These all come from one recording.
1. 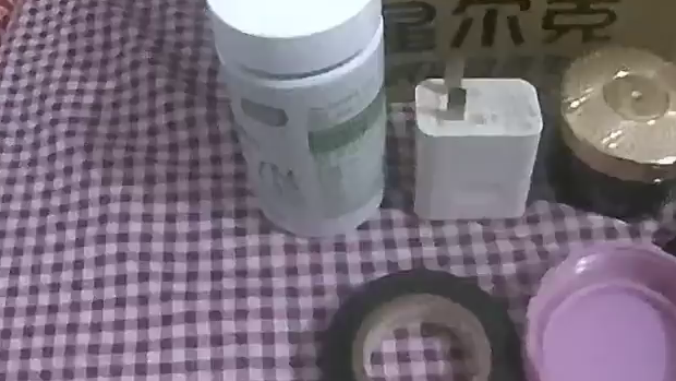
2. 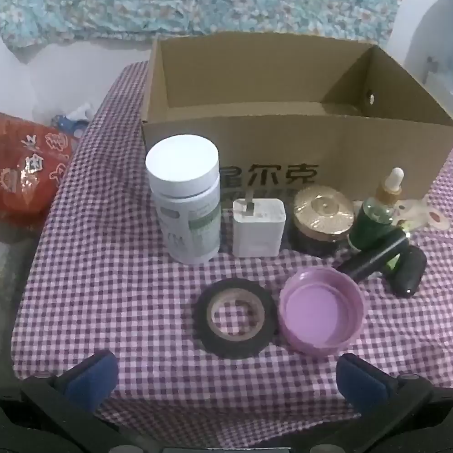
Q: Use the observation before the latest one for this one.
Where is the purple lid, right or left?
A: Right.
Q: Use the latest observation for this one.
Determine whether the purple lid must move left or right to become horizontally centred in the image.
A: Left.
